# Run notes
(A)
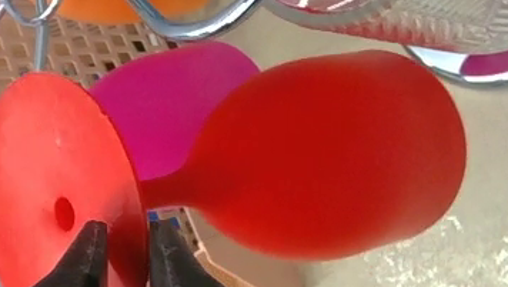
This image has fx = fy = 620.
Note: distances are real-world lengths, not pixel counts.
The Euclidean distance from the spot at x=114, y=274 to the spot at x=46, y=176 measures 1.6 in.
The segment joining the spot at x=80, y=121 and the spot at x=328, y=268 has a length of 16.5 in.
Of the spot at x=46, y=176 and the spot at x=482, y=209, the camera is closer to the spot at x=46, y=176.
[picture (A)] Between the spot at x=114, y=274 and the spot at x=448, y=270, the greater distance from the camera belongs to the spot at x=448, y=270.
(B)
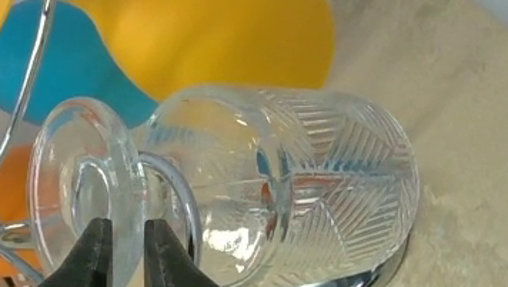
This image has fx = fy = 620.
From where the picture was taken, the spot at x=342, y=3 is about 19.8 in away.
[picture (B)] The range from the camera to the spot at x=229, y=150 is 7.2 in.
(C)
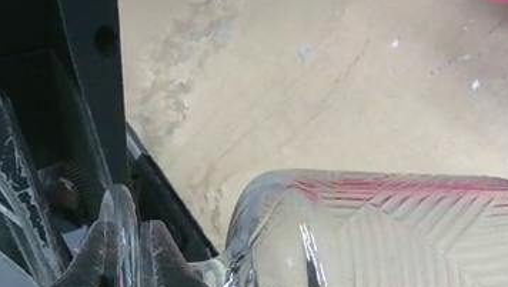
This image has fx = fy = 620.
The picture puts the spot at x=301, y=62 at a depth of 21.1 in.
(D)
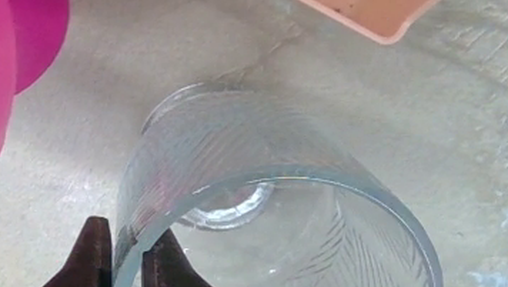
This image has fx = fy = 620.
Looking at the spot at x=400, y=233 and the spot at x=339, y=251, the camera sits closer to the spot at x=400, y=233.
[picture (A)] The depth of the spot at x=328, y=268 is 21.4 in.
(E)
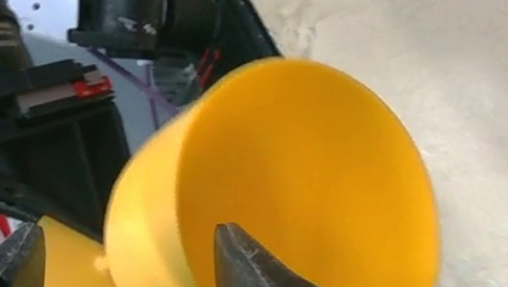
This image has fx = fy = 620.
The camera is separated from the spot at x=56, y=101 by 10.8 in.
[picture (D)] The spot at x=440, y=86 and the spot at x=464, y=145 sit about 1.0 in from each other.
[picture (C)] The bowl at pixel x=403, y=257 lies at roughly 6.0 in from the camera.
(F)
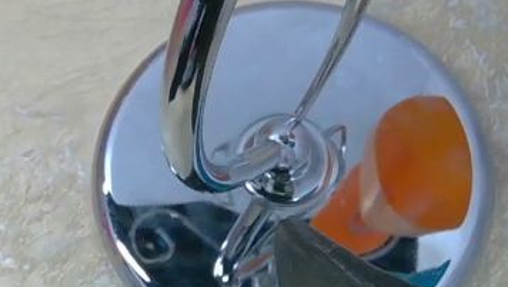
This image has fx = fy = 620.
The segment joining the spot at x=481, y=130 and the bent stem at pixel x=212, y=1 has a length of 6.6 in.
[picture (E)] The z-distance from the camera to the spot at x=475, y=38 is 17.6 in.
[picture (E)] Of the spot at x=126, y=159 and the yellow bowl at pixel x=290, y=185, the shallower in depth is the yellow bowl at pixel x=290, y=185.
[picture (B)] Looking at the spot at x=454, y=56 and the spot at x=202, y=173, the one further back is the spot at x=454, y=56.
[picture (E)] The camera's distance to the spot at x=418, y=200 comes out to 7.6 in.
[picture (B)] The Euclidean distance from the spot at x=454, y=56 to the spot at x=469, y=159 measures 2.8 in.
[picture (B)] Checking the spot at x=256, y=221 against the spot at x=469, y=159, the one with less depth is the spot at x=256, y=221.
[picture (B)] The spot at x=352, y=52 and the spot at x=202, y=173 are 13.3 in apart.
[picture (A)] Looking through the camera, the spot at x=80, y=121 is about 6.0 in away.
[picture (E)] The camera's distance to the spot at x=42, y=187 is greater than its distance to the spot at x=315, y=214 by 3.0 in.
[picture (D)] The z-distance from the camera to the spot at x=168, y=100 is 8.8 in.
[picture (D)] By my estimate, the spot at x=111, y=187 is 9.0 in from the camera.
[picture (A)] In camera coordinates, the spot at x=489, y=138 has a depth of 17.1 in.
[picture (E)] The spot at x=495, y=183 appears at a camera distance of 17.3 in.
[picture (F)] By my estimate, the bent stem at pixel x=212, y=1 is 4.2 in from the camera.
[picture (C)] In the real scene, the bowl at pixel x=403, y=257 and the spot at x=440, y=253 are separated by 0.4 in, point to point.
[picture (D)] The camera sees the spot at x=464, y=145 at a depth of 9.9 in.
